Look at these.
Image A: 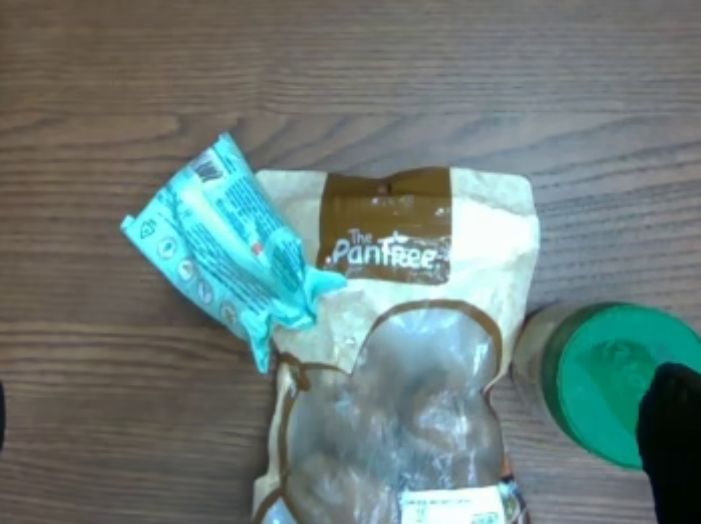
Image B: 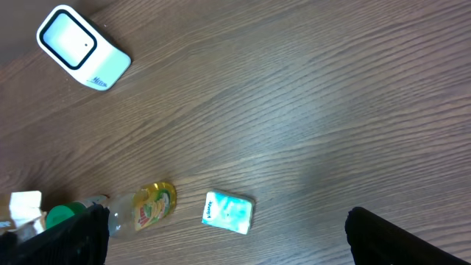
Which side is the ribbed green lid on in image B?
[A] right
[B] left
[B] left
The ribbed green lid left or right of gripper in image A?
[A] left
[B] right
[B] right
